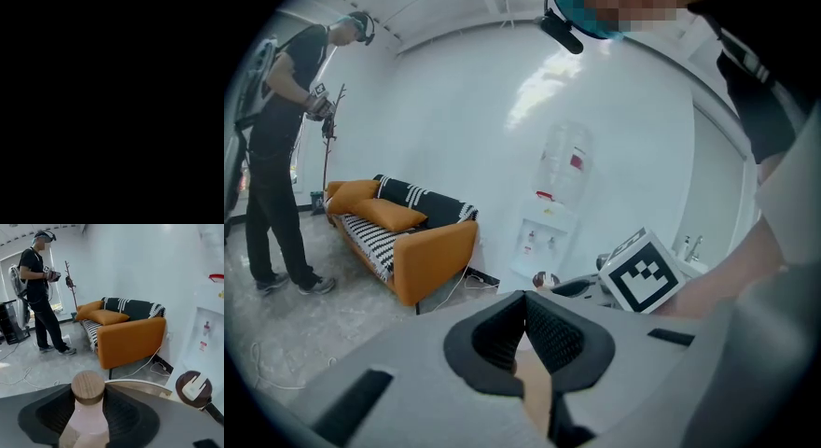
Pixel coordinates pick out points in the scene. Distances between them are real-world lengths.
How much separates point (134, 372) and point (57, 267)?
3159 mm

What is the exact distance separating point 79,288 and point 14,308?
74.65 inches

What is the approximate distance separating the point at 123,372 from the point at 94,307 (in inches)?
45.72

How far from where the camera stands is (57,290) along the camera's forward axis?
2.404 m

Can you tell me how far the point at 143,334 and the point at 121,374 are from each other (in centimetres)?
46.9

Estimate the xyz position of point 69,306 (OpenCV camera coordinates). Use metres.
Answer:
(-1.292, -0.928, 2.670)

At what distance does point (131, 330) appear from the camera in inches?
30.03

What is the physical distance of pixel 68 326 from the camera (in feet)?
7.923

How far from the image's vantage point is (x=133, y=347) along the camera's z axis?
843 mm

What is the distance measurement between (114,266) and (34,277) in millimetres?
1236

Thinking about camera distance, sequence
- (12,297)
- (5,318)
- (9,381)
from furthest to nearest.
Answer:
1. (12,297)
2. (5,318)
3. (9,381)

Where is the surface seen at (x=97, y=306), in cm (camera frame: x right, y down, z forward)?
(-24.6, -53.3, 166.5)

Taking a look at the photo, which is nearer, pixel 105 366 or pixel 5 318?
pixel 105 366

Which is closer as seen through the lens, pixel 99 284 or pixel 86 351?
pixel 86 351

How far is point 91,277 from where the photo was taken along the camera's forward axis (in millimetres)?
2521

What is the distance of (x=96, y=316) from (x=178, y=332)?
37.03 inches

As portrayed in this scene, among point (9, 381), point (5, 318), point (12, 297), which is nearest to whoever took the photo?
point (9, 381)

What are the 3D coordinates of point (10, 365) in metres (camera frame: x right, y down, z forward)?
(-1.608, 0.480, 0.948)

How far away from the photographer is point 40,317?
0.972 m

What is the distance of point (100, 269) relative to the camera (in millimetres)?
1912

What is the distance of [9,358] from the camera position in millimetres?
1091

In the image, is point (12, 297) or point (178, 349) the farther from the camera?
point (12, 297)

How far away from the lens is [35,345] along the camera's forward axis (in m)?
1.533
